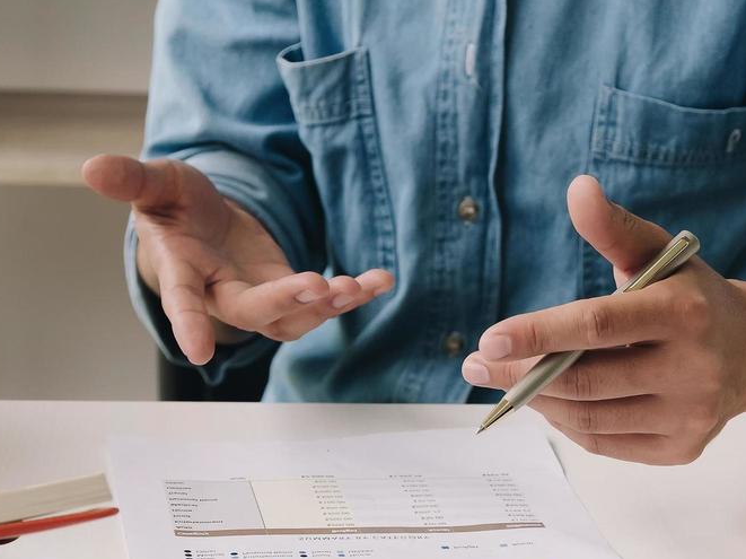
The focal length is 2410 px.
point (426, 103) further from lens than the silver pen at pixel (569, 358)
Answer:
Yep
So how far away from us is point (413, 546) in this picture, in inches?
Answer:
Depth: 36.9 inches.
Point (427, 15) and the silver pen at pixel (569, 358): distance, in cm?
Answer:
About 39.7 centimetres, straight-line.
